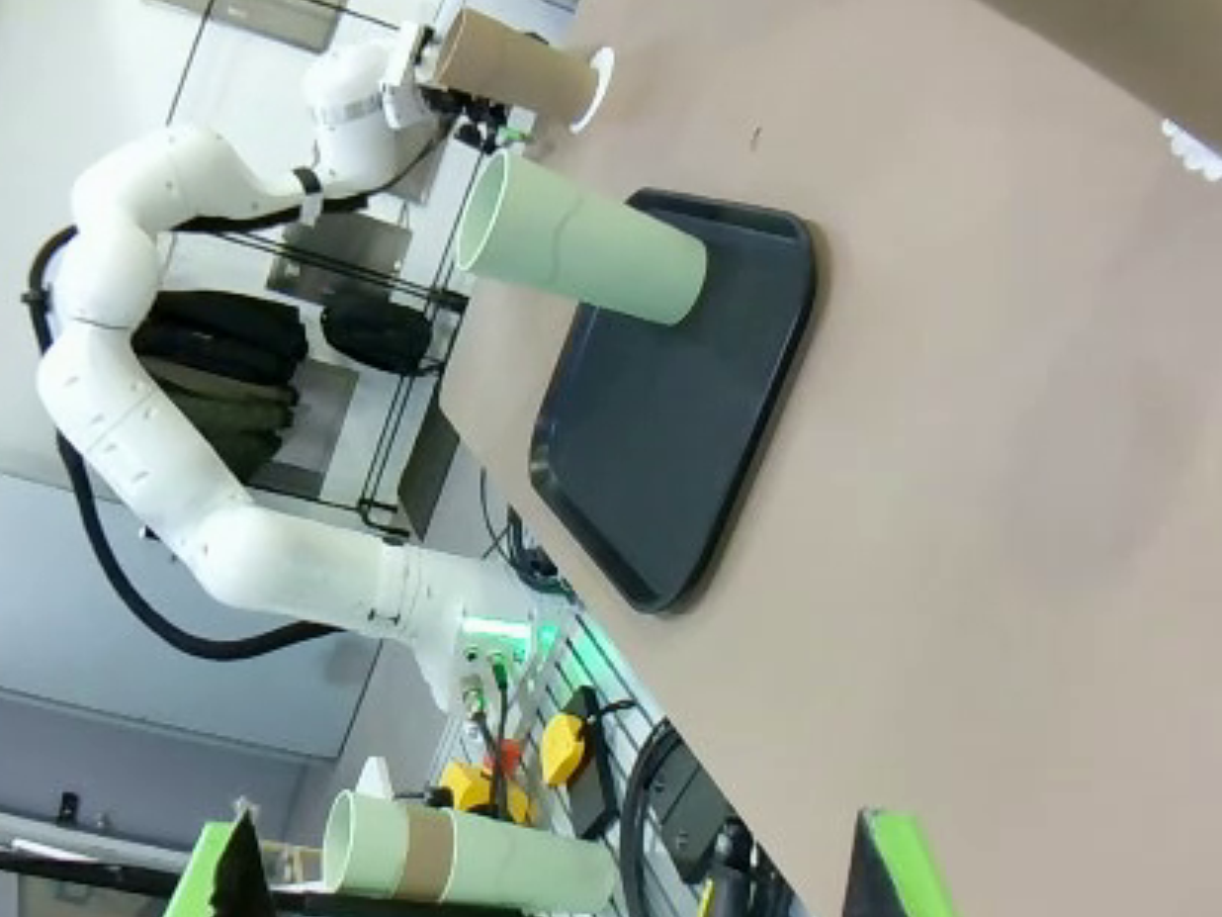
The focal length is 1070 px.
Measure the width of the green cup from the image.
6.8 cm
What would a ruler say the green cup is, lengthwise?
17.5 cm
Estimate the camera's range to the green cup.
66.5 cm
